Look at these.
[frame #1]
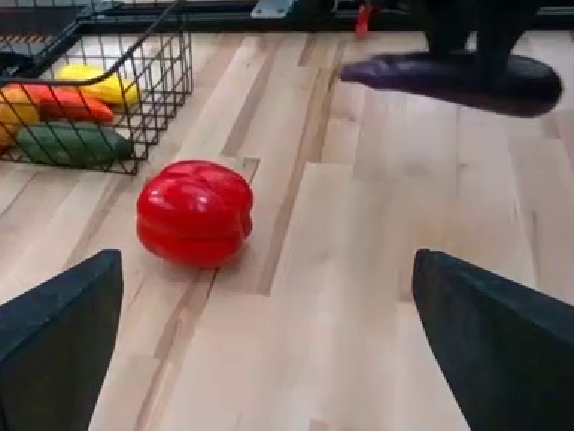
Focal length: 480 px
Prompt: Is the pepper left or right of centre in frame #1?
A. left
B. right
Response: A.

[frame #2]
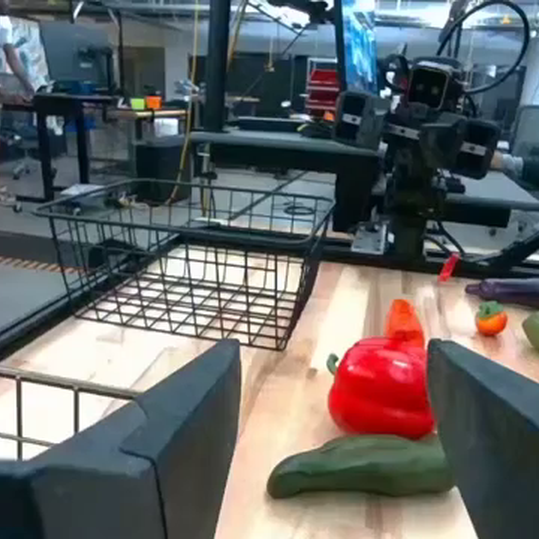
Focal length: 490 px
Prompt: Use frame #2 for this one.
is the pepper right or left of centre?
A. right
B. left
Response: A.

